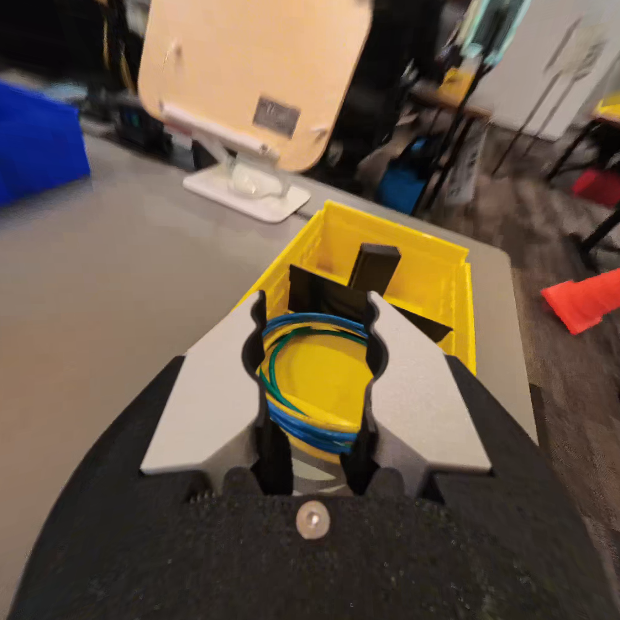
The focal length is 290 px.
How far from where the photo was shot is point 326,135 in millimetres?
427

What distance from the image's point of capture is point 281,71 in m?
0.431

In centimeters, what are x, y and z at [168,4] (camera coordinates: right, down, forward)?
(-21.2, -45.9, 46.3)

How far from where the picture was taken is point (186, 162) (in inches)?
26.10

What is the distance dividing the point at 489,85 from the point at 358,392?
5.849 m

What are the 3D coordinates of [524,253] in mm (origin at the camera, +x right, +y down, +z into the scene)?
(1600, -413, 2104)

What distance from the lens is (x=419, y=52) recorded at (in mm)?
1494

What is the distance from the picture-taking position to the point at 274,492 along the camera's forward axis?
0.239 metres

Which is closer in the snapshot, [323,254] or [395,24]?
[323,254]

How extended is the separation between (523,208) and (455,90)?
4.725 feet

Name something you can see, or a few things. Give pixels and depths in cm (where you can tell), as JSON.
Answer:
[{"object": "yellow bin", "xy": [435, 284], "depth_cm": 42.5}, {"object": "coiled ethernet cords", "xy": [309, 420]}]

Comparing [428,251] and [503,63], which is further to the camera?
[503,63]

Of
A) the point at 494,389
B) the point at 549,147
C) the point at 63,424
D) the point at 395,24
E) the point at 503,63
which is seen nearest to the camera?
the point at 63,424

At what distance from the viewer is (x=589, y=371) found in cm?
135.6

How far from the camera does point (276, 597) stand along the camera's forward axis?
0.130 ft

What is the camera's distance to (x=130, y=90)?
1311 mm

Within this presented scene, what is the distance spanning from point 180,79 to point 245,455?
0.600 m

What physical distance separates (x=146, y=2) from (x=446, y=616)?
3.528 m
